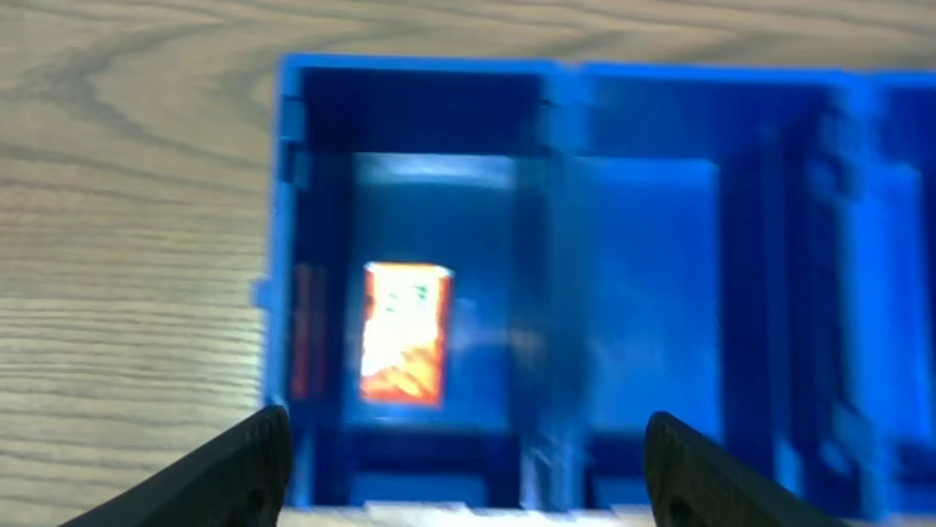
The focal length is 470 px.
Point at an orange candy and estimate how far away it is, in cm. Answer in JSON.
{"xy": [404, 333], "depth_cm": 22.3}
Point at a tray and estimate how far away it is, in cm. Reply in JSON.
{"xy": [426, 81], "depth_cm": 17.6}
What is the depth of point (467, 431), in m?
0.231
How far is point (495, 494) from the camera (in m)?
0.193
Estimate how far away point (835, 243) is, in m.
0.170
